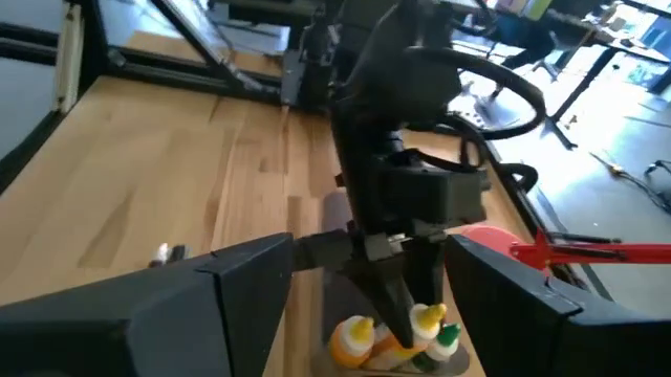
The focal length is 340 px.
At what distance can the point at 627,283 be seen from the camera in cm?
184.5

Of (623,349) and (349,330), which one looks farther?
(349,330)

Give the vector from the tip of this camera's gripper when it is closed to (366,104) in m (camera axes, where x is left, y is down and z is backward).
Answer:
(-0.006, -0.075, -0.118)

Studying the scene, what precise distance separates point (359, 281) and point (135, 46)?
0.611 metres

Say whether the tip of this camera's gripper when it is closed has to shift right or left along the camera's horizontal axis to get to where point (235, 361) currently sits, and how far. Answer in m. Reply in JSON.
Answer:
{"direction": "left", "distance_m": 0.030}

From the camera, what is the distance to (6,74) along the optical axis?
498 millimetres

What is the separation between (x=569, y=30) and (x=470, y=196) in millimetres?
2608

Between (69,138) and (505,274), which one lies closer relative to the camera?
(505,274)

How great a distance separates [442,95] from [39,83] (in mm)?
604

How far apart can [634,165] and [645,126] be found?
1.063 m

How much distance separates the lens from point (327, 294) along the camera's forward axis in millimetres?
394

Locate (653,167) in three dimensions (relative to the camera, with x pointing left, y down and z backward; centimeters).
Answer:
(-255.0, -18.0, -275.8)

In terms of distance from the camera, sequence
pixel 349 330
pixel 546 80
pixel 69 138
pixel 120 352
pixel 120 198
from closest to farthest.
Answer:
pixel 120 352 → pixel 349 330 → pixel 120 198 → pixel 69 138 → pixel 546 80

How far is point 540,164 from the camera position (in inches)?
98.17

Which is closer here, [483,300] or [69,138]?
[483,300]

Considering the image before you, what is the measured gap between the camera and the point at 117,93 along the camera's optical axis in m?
0.536

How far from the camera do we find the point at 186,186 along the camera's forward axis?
446 mm

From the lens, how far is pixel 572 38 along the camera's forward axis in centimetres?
223.0

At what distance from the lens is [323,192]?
50.8 cm

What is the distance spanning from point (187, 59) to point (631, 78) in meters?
5.019

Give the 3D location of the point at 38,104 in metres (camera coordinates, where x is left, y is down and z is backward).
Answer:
(0.428, -0.120, -0.475)

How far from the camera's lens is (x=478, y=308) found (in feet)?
0.279

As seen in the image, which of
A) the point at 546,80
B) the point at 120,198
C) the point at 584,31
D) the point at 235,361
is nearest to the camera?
the point at 235,361

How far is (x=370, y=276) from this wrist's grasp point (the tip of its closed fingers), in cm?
15.2

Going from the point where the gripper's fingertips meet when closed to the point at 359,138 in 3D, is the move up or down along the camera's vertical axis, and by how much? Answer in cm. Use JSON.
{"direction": "up", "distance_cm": 5.7}

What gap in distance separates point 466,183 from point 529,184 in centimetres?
51.0

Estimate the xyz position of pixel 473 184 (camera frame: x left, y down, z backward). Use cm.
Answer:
(-8.7, -0.3, -22.4)
